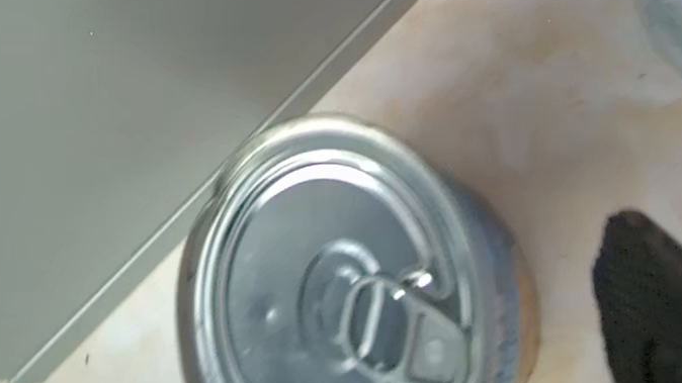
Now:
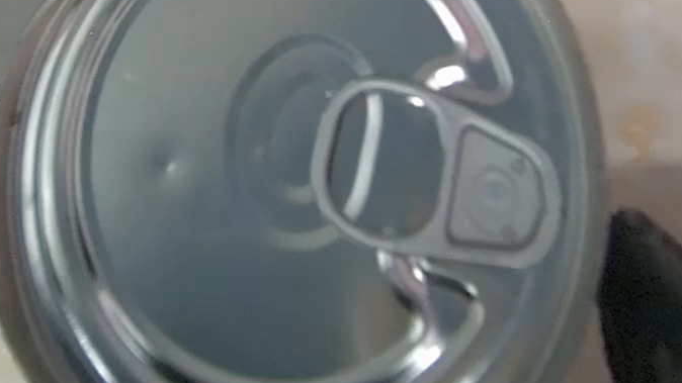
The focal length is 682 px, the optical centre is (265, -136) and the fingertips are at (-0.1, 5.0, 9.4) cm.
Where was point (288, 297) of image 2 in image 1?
out of view
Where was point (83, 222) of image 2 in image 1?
[226, 340]
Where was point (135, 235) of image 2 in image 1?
[251, 352]
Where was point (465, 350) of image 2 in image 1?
out of view
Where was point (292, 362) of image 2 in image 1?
out of view
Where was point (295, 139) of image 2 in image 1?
[335, 305]
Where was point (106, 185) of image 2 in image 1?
[237, 320]
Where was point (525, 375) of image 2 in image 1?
out of view
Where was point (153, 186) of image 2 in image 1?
[260, 324]
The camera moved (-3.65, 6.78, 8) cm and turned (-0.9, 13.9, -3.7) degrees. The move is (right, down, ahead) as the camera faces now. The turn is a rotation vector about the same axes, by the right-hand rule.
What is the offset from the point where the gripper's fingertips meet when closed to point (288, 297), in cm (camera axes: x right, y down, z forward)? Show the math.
Match in image 1: out of view, so can't triangulate
Estimated depth ≈ 7.9 cm
Right of the camera ≈ 0.3 cm
Down from the camera ≈ 4.7 cm
From the fingertips = (right, down, depth) - fingertips = (0.3, 4.7, 7.9) - (-0.1, 5.0, 9.4) = (0.4, -0.3, -1.5) cm
Would closing now pinch that exact spot? yes
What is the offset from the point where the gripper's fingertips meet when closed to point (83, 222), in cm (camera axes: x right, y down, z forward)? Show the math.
Match in image 1: (226, 340)
Lens distortion: small, but non-square pixels can throw off triangulation
Estimated depth ≈ 8.4 cm
Right of the camera ≈ -2.2 cm
Down from the camera ≈ 4.1 cm
From the fingertips = (right, down, depth) - fingertips = (-2.2, 4.1, 8.4) - (-0.1, 5.0, 9.4) = (-2.1, -0.9, -1.0) cm
Would closing now pinch that exact spot? maybe
